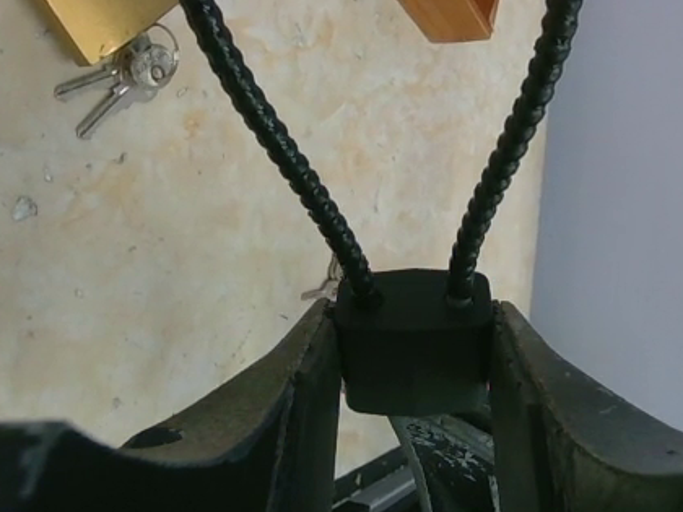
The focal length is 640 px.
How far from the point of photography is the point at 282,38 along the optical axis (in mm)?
334

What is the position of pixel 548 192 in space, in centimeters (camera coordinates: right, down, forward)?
(25.3, -7.7, 75.2)

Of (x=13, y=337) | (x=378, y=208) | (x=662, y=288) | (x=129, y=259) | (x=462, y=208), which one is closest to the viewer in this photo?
(x=13, y=337)

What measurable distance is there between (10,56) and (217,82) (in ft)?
0.307

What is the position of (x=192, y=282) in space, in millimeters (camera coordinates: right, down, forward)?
(-68, 12, 304)

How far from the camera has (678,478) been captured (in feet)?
0.136

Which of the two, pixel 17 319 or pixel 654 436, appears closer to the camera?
pixel 654 436

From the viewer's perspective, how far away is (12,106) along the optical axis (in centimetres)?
22.8

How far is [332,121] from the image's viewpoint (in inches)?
14.83

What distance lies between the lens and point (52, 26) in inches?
9.06

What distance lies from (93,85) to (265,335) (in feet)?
0.514

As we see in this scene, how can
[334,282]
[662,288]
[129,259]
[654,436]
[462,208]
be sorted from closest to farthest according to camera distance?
[654,436] → [129,259] → [334,282] → [462,208] → [662,288]

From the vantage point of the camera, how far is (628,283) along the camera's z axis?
2.297 ft

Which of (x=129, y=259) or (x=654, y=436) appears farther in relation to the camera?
(x=129, y=259)

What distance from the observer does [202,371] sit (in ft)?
1.037

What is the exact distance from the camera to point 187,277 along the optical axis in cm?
30.1

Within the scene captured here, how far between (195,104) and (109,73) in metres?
0.046

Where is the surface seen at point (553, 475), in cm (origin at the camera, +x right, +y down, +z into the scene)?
(2.4, 2.5, 7.1)

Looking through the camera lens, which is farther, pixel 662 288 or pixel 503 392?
pixel 662 288

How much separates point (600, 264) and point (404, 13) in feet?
1.399

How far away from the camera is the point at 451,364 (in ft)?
0.428

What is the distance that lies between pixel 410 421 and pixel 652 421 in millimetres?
97

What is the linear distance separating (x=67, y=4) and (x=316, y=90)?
159 mm
